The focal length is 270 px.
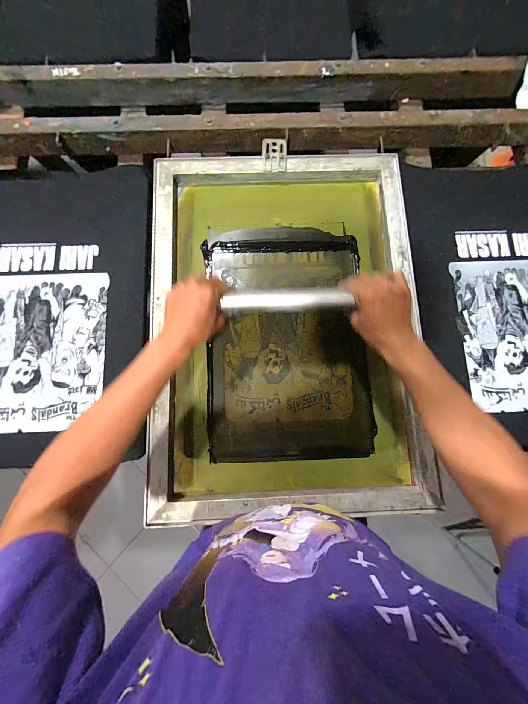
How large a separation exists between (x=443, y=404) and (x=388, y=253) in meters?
0.336

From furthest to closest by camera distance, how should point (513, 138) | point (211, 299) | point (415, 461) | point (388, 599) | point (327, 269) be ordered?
point (513, 138) → point (327, 269) → point (415, 461) → point (211, 299) → point (388, 599)

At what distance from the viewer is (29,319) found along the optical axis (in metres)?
0.538

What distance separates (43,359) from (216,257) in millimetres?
401

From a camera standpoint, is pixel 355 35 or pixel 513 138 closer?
pixel 513 138

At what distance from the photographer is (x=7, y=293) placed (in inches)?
21.58

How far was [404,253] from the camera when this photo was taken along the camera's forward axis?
1.784 feet

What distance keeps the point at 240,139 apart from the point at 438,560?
192.6cm

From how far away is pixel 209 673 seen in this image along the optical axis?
6.44 inches

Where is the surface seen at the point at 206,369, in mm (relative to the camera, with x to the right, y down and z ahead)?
(-113, 34, 527)

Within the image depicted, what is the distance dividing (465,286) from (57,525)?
2.483ft

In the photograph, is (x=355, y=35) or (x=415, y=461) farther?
(x=355, y=35)

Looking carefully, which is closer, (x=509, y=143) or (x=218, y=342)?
(x=218, y=342)

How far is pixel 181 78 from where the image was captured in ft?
2.019

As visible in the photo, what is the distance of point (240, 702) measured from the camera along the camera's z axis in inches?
5.75

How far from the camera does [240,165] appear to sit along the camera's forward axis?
1.900ft

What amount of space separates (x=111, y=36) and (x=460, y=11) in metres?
0.972

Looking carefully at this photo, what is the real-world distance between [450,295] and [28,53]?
1.182 metres

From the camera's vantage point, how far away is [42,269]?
0.566 metres

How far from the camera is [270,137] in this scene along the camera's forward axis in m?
0.582

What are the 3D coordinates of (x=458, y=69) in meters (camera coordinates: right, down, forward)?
(0.431, -0.628, 0.591)

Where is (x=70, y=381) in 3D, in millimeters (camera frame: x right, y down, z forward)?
(-378, 58, 520)

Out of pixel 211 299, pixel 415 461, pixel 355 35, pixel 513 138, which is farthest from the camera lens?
pixel 355 35
